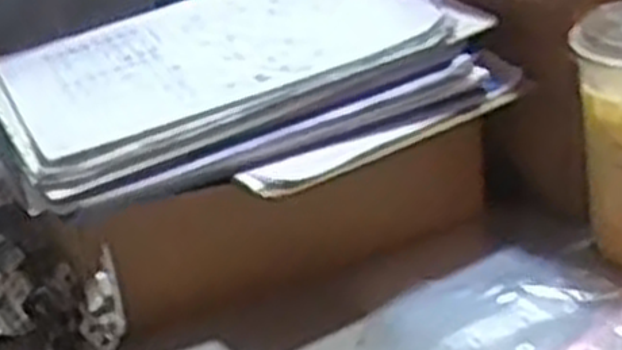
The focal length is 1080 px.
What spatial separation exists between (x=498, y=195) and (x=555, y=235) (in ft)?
0.168

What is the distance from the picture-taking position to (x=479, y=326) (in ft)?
2.210

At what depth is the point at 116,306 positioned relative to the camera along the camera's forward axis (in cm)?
64.2

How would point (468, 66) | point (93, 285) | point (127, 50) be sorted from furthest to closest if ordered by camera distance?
point (127, 50)
point (468, 66)
point (93, 285)

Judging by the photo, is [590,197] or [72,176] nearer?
[72,176]

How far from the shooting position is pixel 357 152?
26.93 inches

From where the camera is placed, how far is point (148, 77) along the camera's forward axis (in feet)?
2.489

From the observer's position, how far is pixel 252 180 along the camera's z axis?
664mm

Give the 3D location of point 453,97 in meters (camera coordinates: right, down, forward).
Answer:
(0.095, -0.052, 0.728)

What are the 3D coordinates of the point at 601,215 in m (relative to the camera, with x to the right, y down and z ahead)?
(0.193, 0.027, 0.725)

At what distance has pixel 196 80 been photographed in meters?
0.739

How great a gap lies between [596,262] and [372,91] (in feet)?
0.620

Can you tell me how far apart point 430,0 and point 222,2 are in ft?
0.632

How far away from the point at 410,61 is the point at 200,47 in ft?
0.525

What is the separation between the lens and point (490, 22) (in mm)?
735

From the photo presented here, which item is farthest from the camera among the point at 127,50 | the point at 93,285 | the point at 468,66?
the point at 127,50

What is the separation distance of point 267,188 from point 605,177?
0.744ft

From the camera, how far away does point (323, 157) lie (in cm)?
68.3

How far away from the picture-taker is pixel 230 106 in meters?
0.691

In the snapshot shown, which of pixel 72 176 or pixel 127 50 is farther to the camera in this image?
pixel 127 50

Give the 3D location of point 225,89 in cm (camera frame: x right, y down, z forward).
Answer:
(-5.7, -5.7, 72.0)

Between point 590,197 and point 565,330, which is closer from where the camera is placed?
point 565,330

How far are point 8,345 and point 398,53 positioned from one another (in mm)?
315
